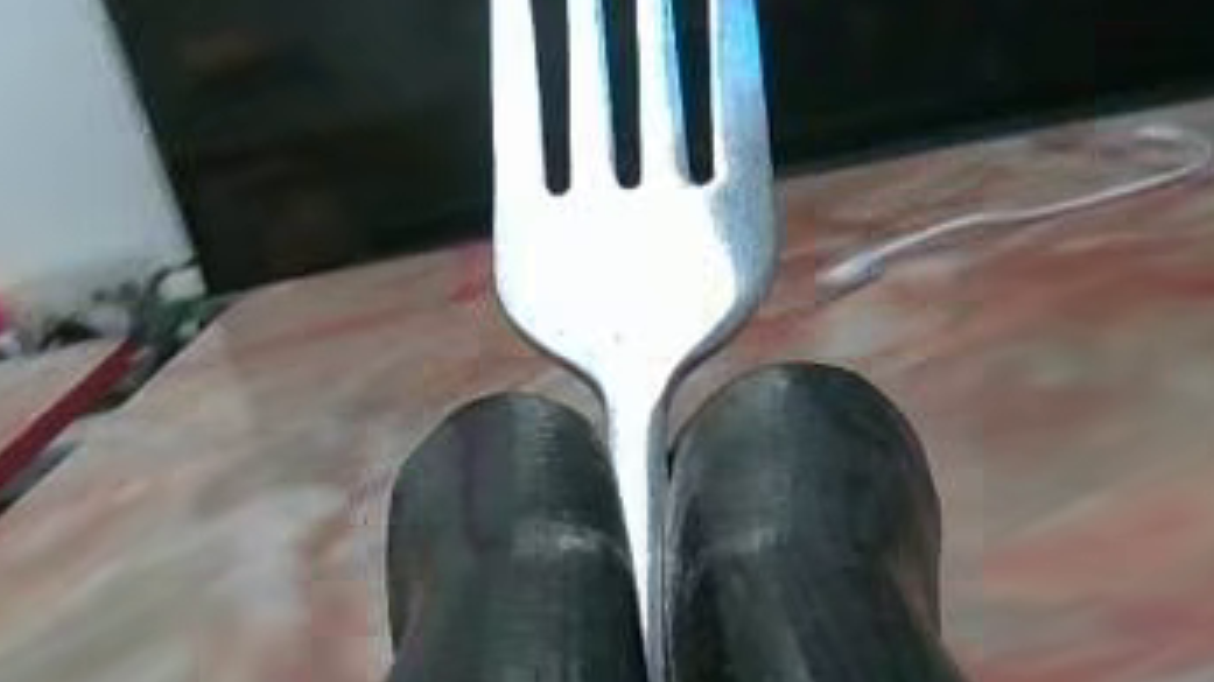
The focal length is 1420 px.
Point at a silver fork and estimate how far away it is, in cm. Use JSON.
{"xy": [624, 281], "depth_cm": 11.2}
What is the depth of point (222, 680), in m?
0.469
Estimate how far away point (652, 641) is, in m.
0.093
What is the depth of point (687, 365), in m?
0.109
